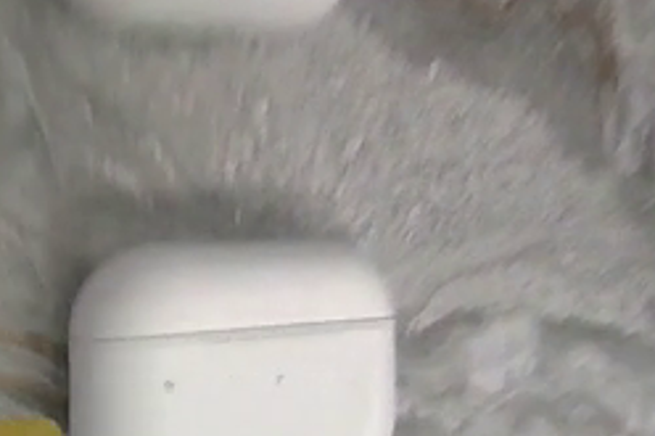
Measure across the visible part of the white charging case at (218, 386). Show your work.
Real size ≈ 5.5 cm
Edge pixels: (71, 390), (396, 382)
Apparent size = √((396 − 71)² + (390 − 382)²) = 325 px
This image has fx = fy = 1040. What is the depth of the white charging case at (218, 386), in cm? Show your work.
Distance from the camera = focal length × real size / apparent size = 1040 × 5.5 / 325 = 17.6 cm
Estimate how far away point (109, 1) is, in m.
0.17
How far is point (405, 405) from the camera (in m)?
0.21
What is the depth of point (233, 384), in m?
0.16
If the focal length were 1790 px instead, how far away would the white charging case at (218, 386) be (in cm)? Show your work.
Distance from the camera = focal length × real size / apparent size = 1790 × 5.5 / 325 = 30.3 cm
